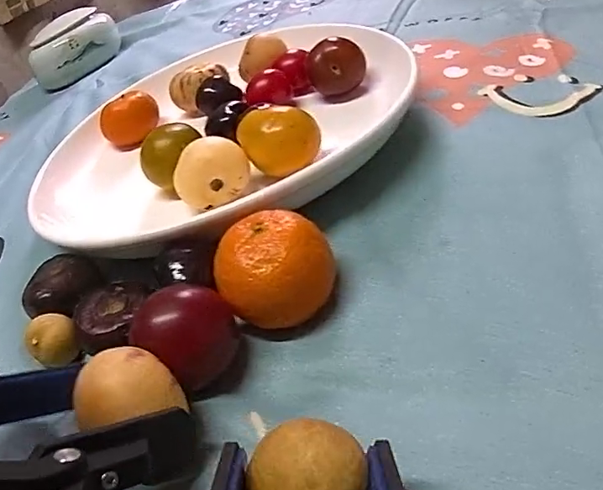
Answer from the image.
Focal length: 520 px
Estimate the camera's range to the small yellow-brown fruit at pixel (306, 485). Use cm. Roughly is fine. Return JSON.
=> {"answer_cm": 10}
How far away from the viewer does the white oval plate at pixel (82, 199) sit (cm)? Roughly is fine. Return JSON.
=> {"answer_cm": 33}
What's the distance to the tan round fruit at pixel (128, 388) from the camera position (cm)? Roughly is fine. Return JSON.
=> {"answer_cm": 15}
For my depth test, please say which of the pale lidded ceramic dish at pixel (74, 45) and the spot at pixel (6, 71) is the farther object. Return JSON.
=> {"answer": "spot at pixel (6, 71)"}
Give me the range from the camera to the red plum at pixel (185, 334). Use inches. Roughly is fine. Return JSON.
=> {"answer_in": 7}
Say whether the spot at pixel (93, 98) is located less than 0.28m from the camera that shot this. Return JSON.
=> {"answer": false}
